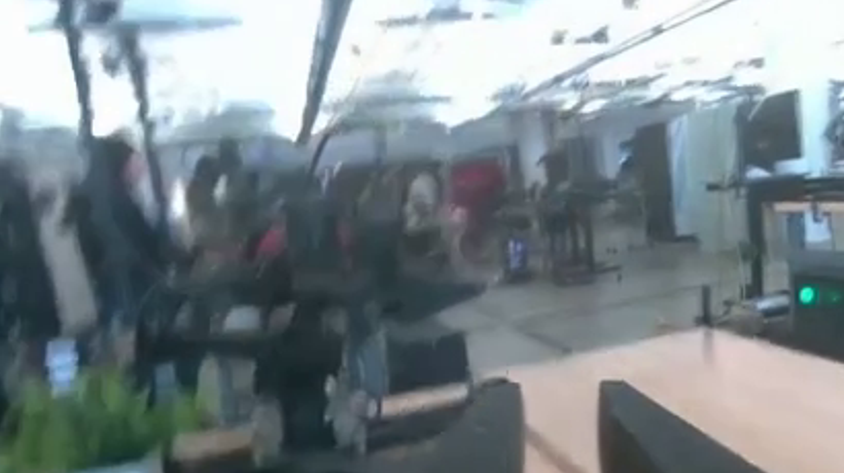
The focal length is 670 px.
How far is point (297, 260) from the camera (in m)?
0.689
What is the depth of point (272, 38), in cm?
351.9
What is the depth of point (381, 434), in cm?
73.9
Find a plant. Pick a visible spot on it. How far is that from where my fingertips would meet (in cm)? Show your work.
Where the fingertips would meet: pixel (571, 424), depth ≈ 10.9 cm
Plant: pixel (91, 428), depth ≈ 56.2 cm
Forward = object depth - fingertip depth = 56.2 - 10.9 = 45.3 cm
Right of the fingertips ≈ -36.3 cm
Down from the fingertips ≈ 8.2 cm
Total distance = sqrt(forward^2 + right^2 + down^2) = sqrt(45.3^2 + (-36.3)^2 + 8.2^2) = 58.6 cm
